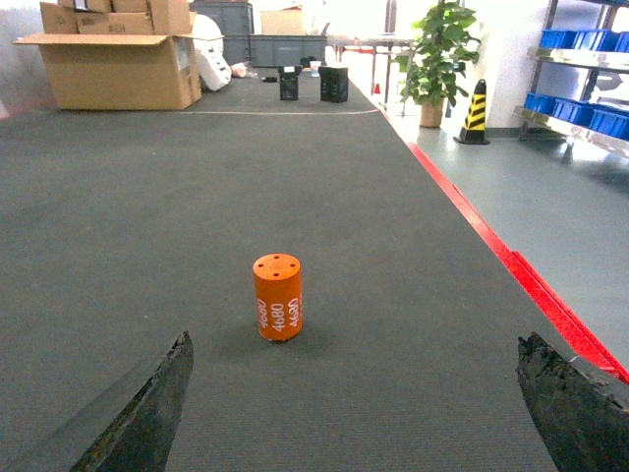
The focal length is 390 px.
Could you tell me the width of the orange cap located at 277,296?

4.4 centimeters, roughly.

Before I go further, how long is the orange cap located at 277,296?

Around 8.8 centimeters long.

From where this photo was taken, how far away is the orange cap located at 277,296?

Roughly 36.4 centimeters.

